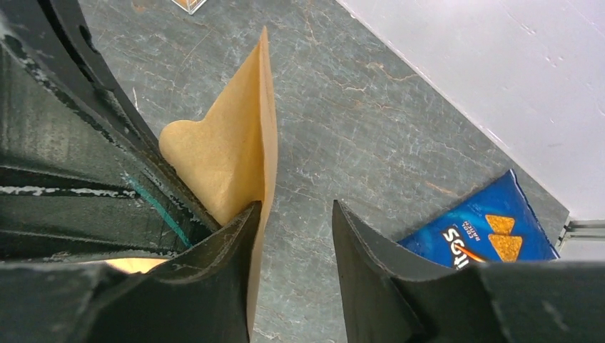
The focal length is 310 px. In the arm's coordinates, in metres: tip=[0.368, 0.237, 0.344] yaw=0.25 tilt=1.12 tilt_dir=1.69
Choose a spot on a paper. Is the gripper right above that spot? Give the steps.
Paper: pixel (219, 150)
Where the gripper would land: (246, 232)
Gap right in the picture ~ -0.038 m
Gap up in the picture ~ 0.015 m
Picture right, in the arm's axes = (cos(yaw), sin(yaw)) = (cos(0.25), sin(0.25)) = (0.969, 0.247)
Picture up, in the arm's axes = (-sin(yaw), cos(yaw)) = (-0.247, 0.969)
Move = gap right * picture right + gap up * picture up = -0.038 * (0.969, 0.247) + 0.015 * (-0.247, 0.969) = (-0.041, 0.005) m
Goal = tip + move = (0.368, 0.237) + (-0.041, 0.005) = (0.327, 0.242) m
Length of the move = sqrt((-0.041)**2 + 0.005**2) = 0.041 m
Lined up (within 0.02 m)? 0.041 >= 0.02, so no
